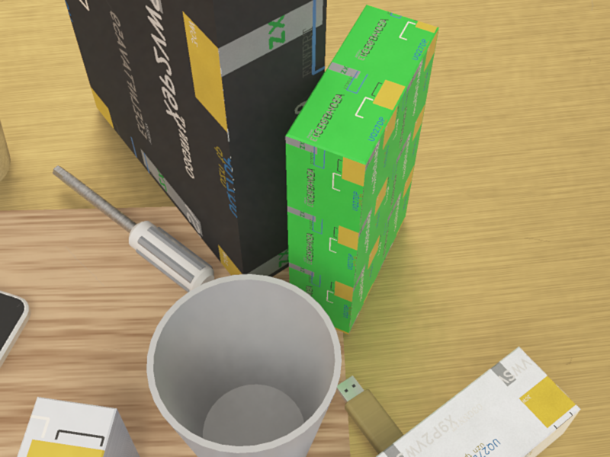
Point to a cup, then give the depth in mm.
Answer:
(245, 368), 486 mm

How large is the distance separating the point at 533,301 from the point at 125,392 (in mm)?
253

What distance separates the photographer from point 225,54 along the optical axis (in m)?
0.366

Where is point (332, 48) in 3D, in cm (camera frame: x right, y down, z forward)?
(2.0, -13.6, 65.5)

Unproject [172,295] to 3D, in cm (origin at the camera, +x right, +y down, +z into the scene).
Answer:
(-8.2, 4.2, 53.6)

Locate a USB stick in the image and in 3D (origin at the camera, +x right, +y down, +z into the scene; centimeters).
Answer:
[368, 415], at (3.6, 10.5, 48.4)

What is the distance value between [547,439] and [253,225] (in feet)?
0.644

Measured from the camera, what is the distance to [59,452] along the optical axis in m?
0.392

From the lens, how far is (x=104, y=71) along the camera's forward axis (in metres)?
0.545

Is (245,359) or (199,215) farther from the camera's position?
(199,215)

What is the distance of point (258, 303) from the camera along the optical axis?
44.0 centimetres

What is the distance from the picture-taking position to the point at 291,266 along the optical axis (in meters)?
0.485

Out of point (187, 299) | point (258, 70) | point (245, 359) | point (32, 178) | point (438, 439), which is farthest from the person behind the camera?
point (32, 178)

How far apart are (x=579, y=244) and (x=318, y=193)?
225 millimetres

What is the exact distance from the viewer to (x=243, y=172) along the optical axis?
439 mm

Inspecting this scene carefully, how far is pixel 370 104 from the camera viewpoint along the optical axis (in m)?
0.399

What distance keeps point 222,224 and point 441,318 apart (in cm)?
14.7

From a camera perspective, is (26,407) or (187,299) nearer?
(187,299)

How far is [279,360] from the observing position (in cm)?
47.5
